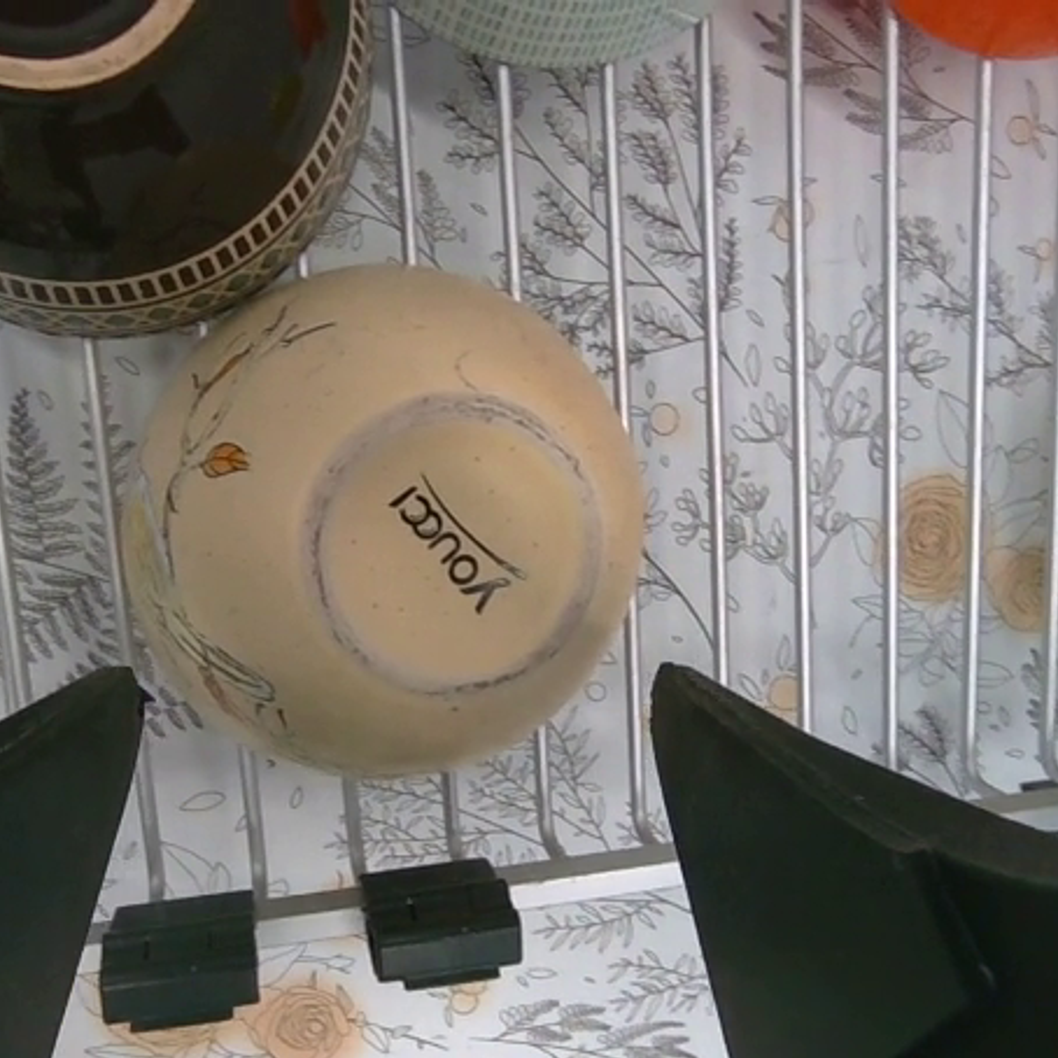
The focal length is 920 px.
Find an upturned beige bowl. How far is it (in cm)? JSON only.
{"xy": [390, 548], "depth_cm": 14.4}
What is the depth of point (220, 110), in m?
0.146
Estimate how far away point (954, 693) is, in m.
0.288
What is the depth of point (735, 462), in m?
0.265
